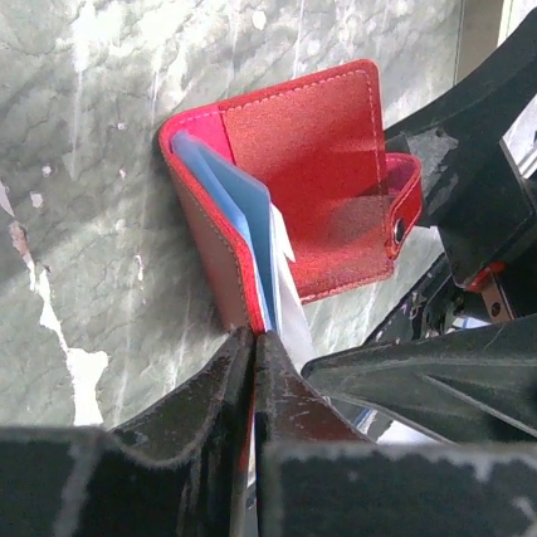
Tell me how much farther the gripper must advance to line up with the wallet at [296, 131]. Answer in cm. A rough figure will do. 8cm.
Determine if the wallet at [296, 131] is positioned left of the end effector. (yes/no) No.
